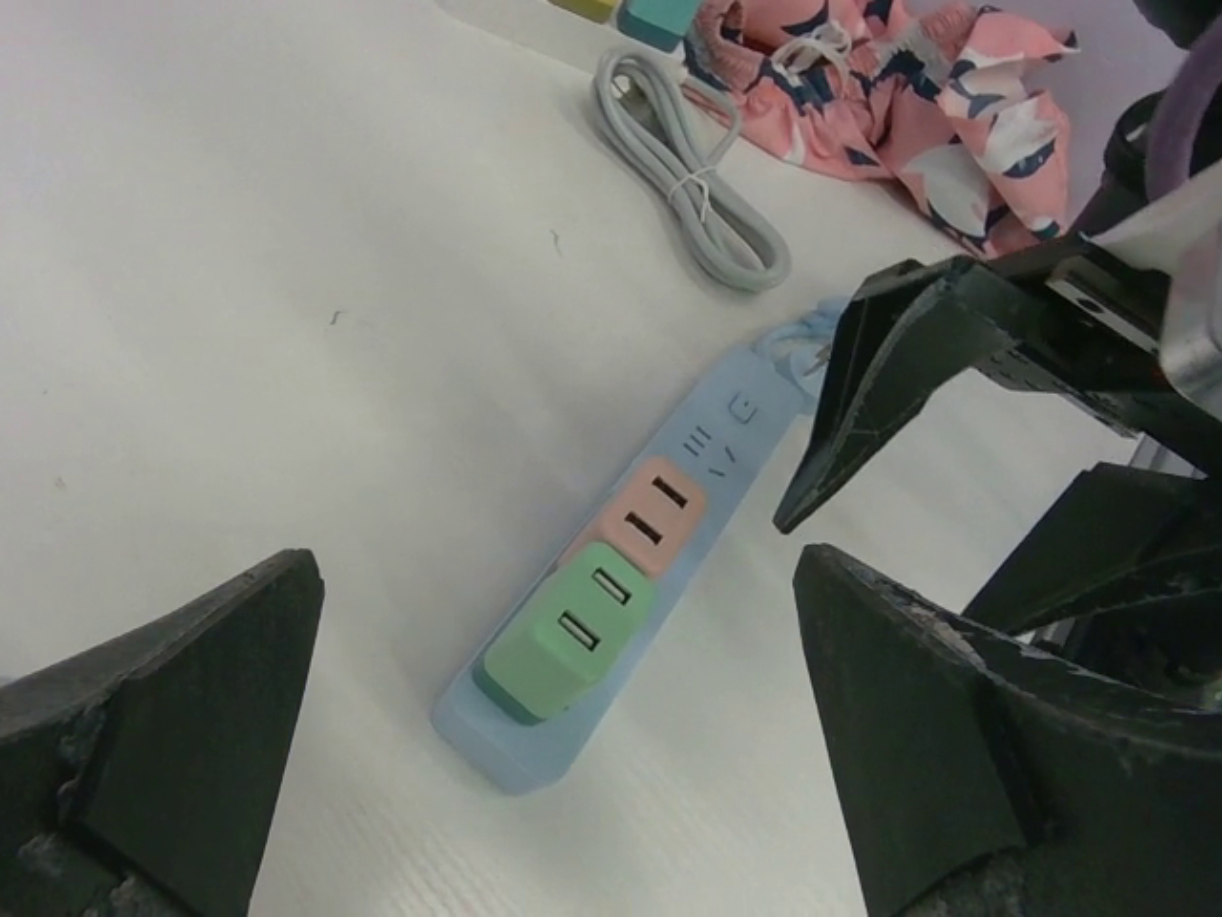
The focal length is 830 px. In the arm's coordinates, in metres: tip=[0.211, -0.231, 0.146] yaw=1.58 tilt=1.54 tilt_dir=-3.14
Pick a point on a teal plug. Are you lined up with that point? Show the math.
Teal plug: at (552, 654)
Going straight down, the gripper lands at: (387, 778)
Error right in the image: about 0.025 m
Error up in the image: about 0.015 m
Image right, in the arm's axes = (cos(yaw), sin(yaw)) = (cos(1.58), sin(1.58)) = (-0.009, 1.000)
Image up, in the arm's axes = (-sin(yaw), cos(yaw)) = (-1.000, -0.009)
Move = error right * image right + error up * image up = 0.025 * (-0.009, 1.000) + 0.015 * (-1.000, -0.009) = (-0.015, 0.025) m
Target = tip + move = (0.211, -0.231) + (-0.015, 0.025) = (0.196, -0.206) m
Distance to move = sqrt((-0.015)^2 + 0.025^2) = 0.029 m
Lined up (within 0.02 m)? 0.029 >= 0.02, so no
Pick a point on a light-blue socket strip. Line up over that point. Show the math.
Light-blue socket strip: at (726, 425)
Going straight down, the gripper lands at: (387, 778)
Error right in the image: about 0.118 m
Error up in the image: about 0.152 m
Image right, in the arm's axes = (cos(yaw), sin(yaw)) = (cos(1.58), sin(1.58)) = (-0.009, 1.000)
Image up, in the arm's axes = (-sin(yaw), cos(yaw)) = (-1.000, -0.009)
Move = error right * image right + error up * image up = 0.118 * (-0.009, 1.000) + 0.152 * (-1.000, -0.009) = (-0.153, 0.117) m
Target = tip + move = (0.211, -0.231) + (-0.153, 0.117) = (0.058, -0.114) m
Distance to move = sqrt((-0.153)^2 + 0.117^2) = 0.193 m
Lined up already (within 0.02 m)? 0.193 >= 0.02, so no
